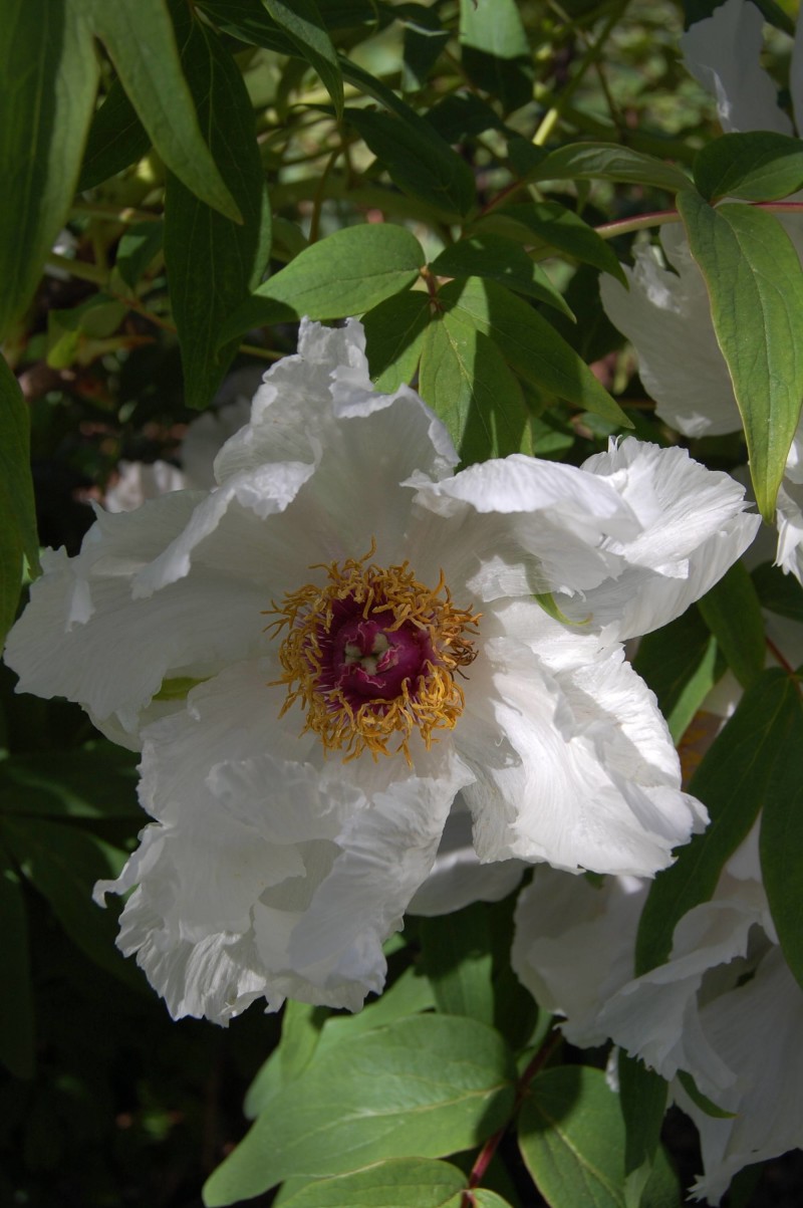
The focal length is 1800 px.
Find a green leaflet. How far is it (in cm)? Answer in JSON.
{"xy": [730, 806], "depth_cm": 45.0}
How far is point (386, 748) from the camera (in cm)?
43.8
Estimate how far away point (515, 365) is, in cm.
41.4
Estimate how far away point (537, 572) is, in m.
0.42
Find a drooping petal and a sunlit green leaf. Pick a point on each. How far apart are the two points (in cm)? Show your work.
Drooping petal: at (571, 762), depth ≈ 41.1 cm
Sunlit green leaf: at (334, 278), depth ≈ 41.2 cm
Offset across the image ≈ 12.3 cm
Depth offset = 41.2 - 41.1 = 0.1 cm
Distance = √(offset across the image² + depth offset²) = √(12.3² + 0.1²) = 12.3 cm
